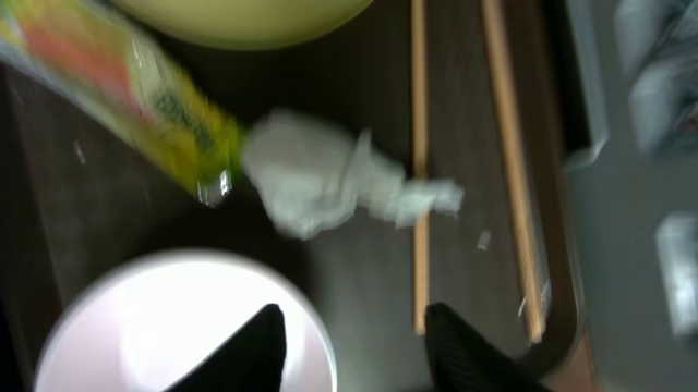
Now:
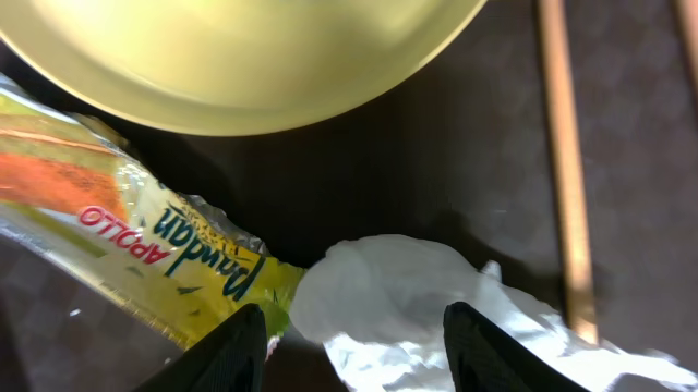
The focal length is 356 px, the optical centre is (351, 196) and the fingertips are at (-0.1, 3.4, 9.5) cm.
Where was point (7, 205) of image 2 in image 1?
[48, 60]
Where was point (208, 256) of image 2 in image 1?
[187, 122]
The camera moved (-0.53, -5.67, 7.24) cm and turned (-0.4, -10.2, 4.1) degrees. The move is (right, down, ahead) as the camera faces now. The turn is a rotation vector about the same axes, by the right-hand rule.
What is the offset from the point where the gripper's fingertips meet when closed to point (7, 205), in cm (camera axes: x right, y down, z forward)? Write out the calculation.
Same point in image 1: (48, 60)
Lens distortion: small
Corrected for the turn = (48, 60) rotated by (0.4, 10.2, -4.1) degrees = (136, 91)
Disparity in x = 136 - 7 = 129 px
Pixels from centre = 136 - 351 = -215 px
Depth = (focal length * move right - pixels from centre * move ahead) / disparity = (356 * (-0.53) - (-215) * 7.24) / 129 = (-188.68 - (-1556.6)) / 129 = 1367.92 / 129 = 10.6 cm
Right of the camera ≈ -10.4 cm
Down from the camera ≈ 0.3 cm
Offset = (right, down, depth) - fingertips = (-10.4, 0.3, 10.6) - (-0.1, 3.4, 9.5) = (-10.3, -3.1, 1.1) cm
Between the fingers? no
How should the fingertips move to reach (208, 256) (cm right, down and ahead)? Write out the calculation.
Same point in image 1: (187, 122)
Lens distortion: small
Corrected for the turn = (187, 122) rotated by (0.4, 10.2, -4.1) degrees = (254, 133)
Disparity in y = 133 - 256 = -123 px
Pixels from centre = 133 - 196 = -63 px
Depth = (focal length * move down - pixels from centre * move ahead) / disparity = (356 * (-5.67) - (-63) * 7.24) / (-123) = (-2018.52 - (-456.12)) / (-123) = -1562.4 / (-123) = 12.7 cm
Right of the camera = (x - centre x) * depth / focal length = (208 - 351) * 12.7 / 356 = -5.1 cm
Down from the camera = (y - centre y) * depth / focal length = (256 - 196) * 12.7 / 356 = 2.1 cm
Offset = (right, down, depth) - fingertips = (-5.1, 2.1, 12.7) - (-0.1, 3.4, 9.5) = (-5.0, -1.3, 3.2) cm
Between the fingers? no
